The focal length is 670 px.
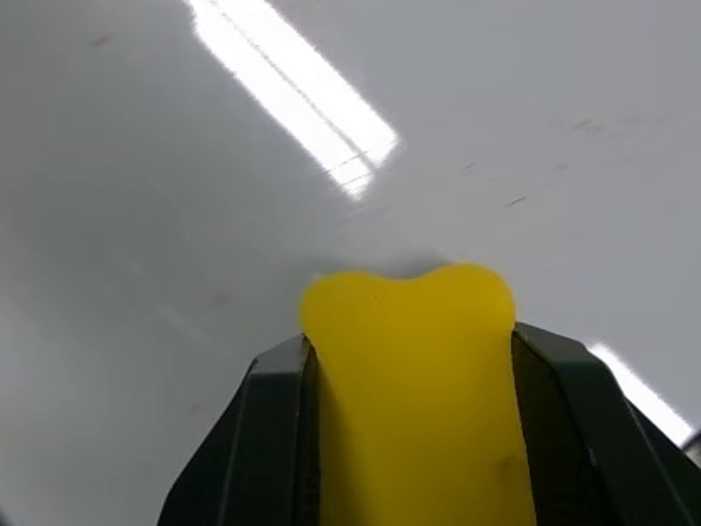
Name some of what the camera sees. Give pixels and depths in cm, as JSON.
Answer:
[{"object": "small yellow oblong eraser", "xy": [414, 399], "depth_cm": 8.9}]

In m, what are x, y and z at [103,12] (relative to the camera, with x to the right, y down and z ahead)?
(-0.047, -0.047, 0.127)

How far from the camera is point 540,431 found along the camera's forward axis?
8.0 centimetres

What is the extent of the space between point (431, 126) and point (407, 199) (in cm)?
1.4

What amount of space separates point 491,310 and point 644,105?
5.4 centimetres

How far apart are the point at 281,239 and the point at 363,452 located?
4.9cm

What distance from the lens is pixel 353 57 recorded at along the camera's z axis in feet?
0.410

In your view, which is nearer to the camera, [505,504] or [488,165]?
[505,504]

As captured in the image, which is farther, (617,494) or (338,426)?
(338,426)

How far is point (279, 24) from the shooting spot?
126 millimetres

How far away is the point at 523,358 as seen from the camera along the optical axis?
8.8 cm

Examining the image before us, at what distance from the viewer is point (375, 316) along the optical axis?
0.315 ft

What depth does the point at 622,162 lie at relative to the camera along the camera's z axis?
0.120 m

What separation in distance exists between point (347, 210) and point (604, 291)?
0.158 ft

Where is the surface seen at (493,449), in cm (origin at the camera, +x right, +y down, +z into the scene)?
(1.9, 2.4, 8.5)

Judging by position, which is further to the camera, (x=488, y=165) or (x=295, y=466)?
(x=488, y=165)

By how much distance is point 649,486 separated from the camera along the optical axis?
64 mm

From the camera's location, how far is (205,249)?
0.123 meters
